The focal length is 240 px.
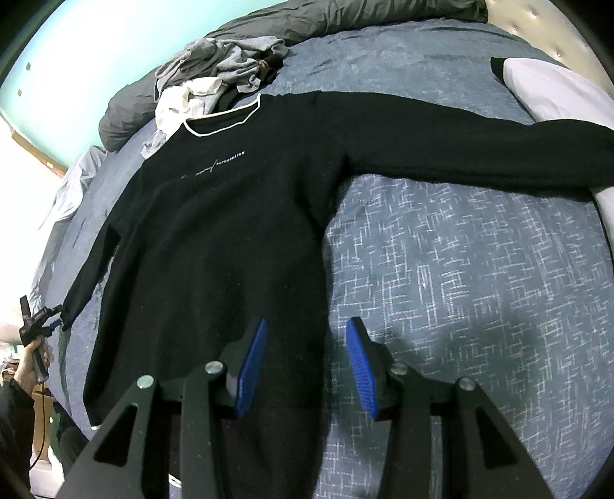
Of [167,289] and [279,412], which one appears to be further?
[167,289]

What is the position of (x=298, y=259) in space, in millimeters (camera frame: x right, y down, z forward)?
(-6, -3, 196)

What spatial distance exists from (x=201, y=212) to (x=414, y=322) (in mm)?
264

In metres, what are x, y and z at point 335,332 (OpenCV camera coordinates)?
(0.022, 0.053, 0.174)

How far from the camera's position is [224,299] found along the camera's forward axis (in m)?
0.208

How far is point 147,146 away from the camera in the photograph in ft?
1.614

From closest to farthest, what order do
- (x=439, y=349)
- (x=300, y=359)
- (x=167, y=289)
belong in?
(x=439, y=349)
(x=300, y=359)
(x=167, y=289)

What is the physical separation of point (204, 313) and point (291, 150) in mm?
201

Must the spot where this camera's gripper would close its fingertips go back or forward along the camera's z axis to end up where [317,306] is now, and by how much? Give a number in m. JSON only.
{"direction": "forward", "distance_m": 0.054}

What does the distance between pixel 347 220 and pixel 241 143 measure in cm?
22.1

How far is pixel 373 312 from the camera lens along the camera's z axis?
0.169m

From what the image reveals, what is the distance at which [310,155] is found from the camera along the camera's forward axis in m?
0.237

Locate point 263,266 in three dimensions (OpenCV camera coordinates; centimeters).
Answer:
(-3.8, 0.2, 20.5)

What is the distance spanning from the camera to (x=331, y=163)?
22.4 centimetres

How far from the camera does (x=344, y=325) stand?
174mm

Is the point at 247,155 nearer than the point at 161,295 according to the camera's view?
No

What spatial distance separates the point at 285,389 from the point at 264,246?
0.125 metres

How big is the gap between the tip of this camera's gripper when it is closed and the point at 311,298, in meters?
0.056

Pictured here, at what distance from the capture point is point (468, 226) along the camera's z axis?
0.161m

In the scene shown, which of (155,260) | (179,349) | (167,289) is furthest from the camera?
(155,260)

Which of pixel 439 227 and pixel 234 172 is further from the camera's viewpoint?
pixel 234 172

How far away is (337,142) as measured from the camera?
236 millimetres

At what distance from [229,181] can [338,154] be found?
136 millimetres

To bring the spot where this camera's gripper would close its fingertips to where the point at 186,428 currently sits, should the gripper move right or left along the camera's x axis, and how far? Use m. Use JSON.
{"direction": "left", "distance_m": 0.033}

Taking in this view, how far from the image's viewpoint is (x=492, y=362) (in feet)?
0.368

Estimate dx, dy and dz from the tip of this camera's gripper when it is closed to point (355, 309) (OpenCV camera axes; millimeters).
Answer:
(37, -1, 48)

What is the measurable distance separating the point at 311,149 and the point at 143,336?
306 millimetres
